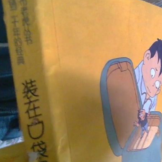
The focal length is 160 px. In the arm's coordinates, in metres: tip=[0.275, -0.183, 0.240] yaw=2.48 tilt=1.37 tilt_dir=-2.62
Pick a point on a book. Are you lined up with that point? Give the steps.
Book: at (81, 83)
Where the gripper would land, going straight down: (106, 142)
Offset right in the picture: about -0.043 m
Offset up in the picture: about 0.010 m
Picture right, in the arm's axes = (cos(yaw), sin(yaw)) = (cos(2.48), sin(2.48)) = (-0.789, 0.614)
Picture up, in the arm's axes = (-sin(yaw), cos(yaw)) = (-0.614, -0.789)
Move = offset right * picture right + offset up * picture up = -0.043 * (-0.789, 0.614) + 0.010 * (-0.614, -0.789) = (0.028, -0.034) m
Goal = tip + move = (0.275, -0.183) + (0.028, -0.034) = (0.303, -0.217) m
Length of the move = sqrt(0.028^2 + (-0.034)^2) = 0.044 m
Lined up (within 0.02 m)? 0.044 >= 0.02, so no
